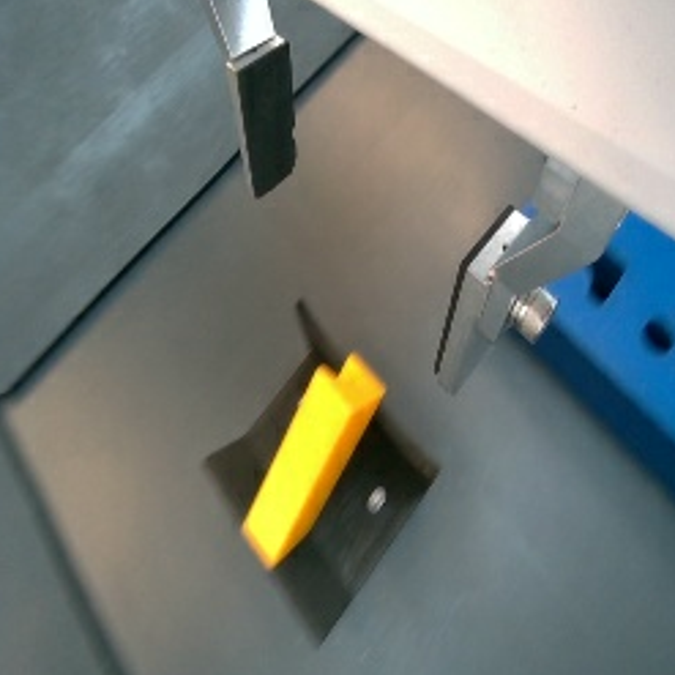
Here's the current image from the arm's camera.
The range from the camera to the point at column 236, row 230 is 15.3 inches.
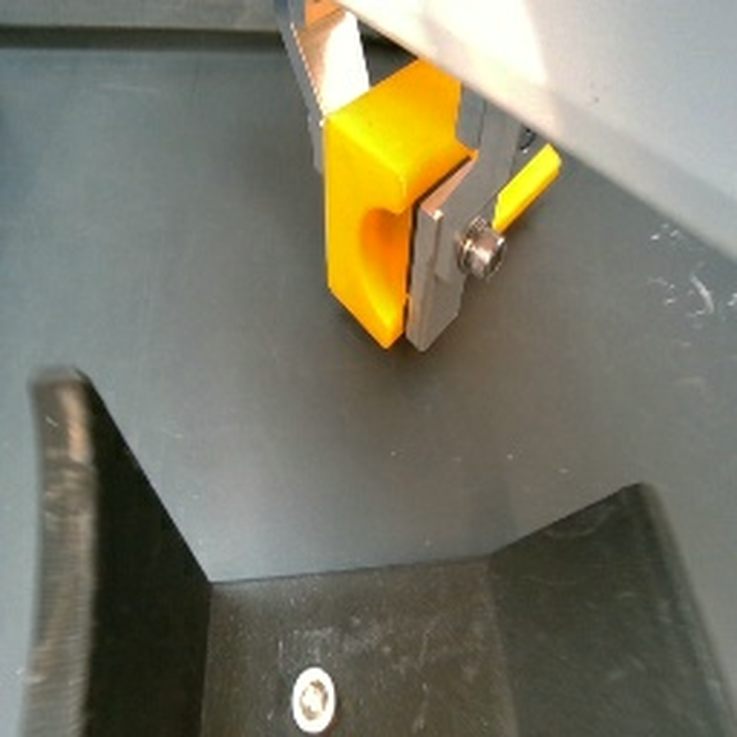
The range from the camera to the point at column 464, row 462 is 5.4 inches.
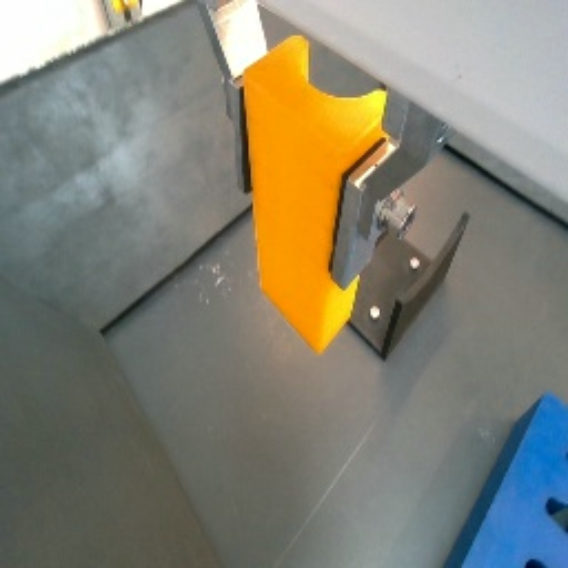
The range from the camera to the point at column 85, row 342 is 13.6 inches.
